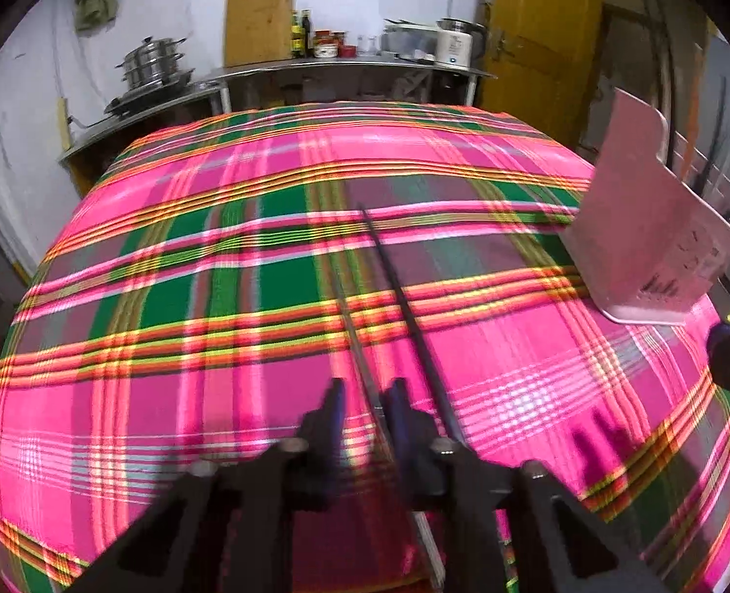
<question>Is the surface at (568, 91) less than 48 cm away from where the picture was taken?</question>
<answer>no</answer>
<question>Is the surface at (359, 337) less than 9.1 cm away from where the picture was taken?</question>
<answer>no</answer>
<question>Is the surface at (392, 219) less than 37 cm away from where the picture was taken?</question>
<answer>yes</answer>
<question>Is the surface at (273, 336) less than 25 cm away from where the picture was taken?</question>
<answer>yes</answer>
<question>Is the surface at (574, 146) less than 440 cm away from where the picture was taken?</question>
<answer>yes</answer>
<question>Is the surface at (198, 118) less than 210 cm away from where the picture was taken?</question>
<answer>yes</answer>
